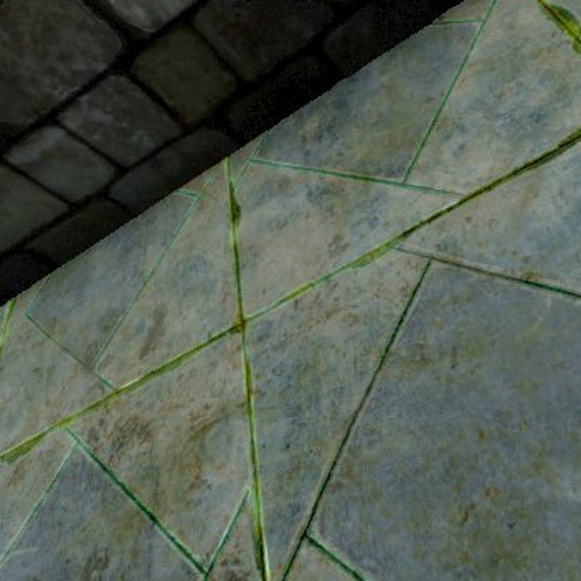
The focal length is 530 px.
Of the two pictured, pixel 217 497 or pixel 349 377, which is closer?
pixel 349 377

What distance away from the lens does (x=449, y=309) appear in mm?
1205

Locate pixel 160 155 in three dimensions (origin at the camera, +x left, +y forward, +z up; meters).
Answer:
(0.47, 2.02, 0.51)

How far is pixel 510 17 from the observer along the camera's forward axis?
4.76 ft

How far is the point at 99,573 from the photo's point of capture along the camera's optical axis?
1.54 metres

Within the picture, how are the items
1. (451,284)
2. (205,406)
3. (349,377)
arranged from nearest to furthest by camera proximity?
(451,284) → (349,377) → (205,406)

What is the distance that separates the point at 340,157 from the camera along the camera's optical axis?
5.42 feet

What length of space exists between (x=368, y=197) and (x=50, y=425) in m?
1.30

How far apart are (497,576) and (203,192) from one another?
1549 millimetres

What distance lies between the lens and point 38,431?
1.98 meters

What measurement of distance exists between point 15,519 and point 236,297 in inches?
37.1

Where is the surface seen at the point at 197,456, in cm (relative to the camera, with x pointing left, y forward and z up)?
(23, 150, -42)

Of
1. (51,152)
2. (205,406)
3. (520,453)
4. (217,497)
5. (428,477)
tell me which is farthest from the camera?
(51,152)

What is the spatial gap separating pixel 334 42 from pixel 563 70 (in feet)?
2.54

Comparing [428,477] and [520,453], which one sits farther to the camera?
[428,477]

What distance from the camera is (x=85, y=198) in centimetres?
213

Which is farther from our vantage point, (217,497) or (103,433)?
(103,433)

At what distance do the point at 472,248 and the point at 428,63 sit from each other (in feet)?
2.39

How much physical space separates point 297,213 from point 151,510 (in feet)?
2.93

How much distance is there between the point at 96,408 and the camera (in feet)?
6.07

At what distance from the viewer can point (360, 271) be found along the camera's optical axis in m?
1.41

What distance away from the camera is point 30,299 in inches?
96.4

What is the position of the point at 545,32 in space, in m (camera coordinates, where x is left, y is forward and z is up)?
(-0.73, 1.35, 0.74)
